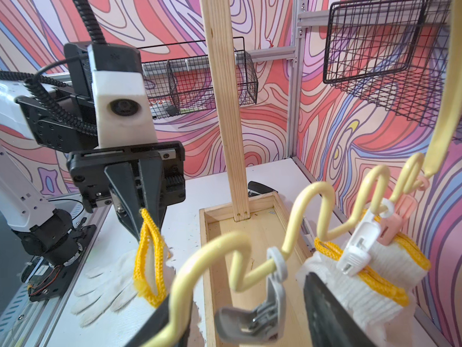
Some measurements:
For the next grasp on the white clip located at (351, 268), shift left or shift right?
=> Right.
With 0.027m more along my pointing direction, would I still be short of the white clip located at (351, 268)? (Y/N)
=> Y.
